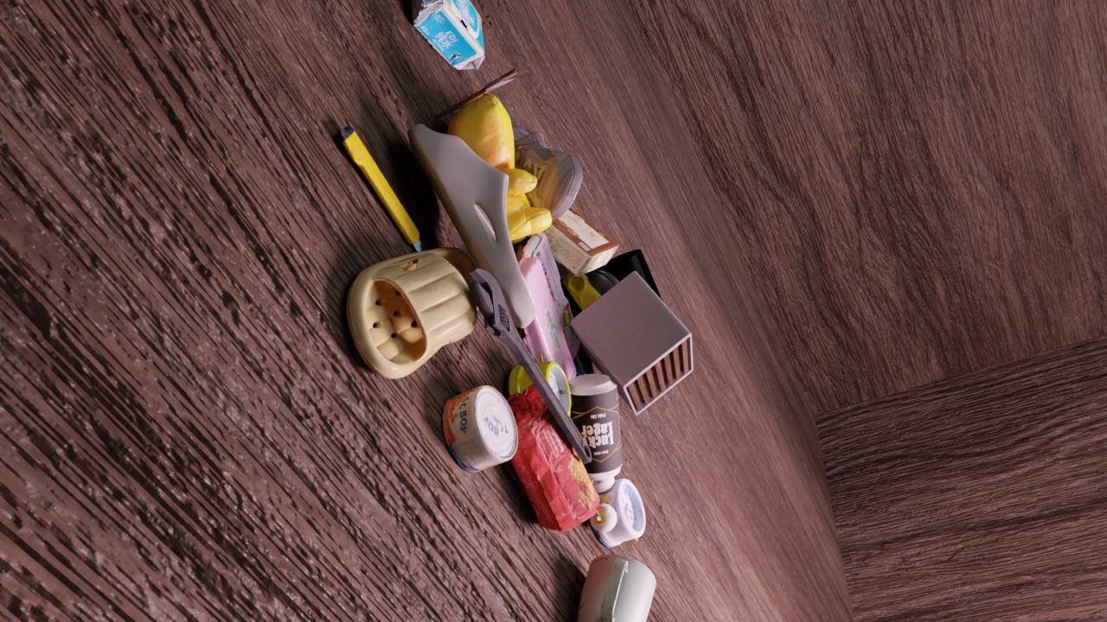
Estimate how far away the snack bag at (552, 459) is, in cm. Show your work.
Edge pixels: (512, 395), (576, 527)
Physical span across the line of sight ≈ 17.0 cm
Apparent span = sqrt((576 - 512)^2 + (527 - 395)^2) = 147 px
Focal length ≈ 790 px
Depth = focal length * physical span / apparent span = 790 * 17.0 / 147 = 91.4 cm
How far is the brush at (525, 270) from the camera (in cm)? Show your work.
Edge pixels: (523, 246), (524, 337)
Physical span across the line of sight ≈ 12.8 cm
Apparent span = sqrt((524 - 523)^2 + (337 - 246)^2) = 91 px
Depth = focal length * physical span / apparent span = 790 * 12.8 / 91 = 111.1 cm
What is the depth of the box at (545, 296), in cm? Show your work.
Edge pixels: (544, 233), (567, 376)
Physical span across the line of sight ≈ 19.8 cm
Apparent span = sqrt((567 - 544)^2 + (376 - 233)^2) = 145 px
Depth = focal length * physical span / apparent span = 790 * 19.8 / 145 = 107.9 cm
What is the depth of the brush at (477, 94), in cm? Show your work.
Edge pixels: (435, 118), (527, 67)
Physical span across the line of sight ≈ 13.6 cm
Apparent span = sqrt((527 - 435)^2 + (118 - 67)^2) = 105 px
Depth = focal length * physical span / apparent span = 790 * 13.6 / 105 = 102.3 cm
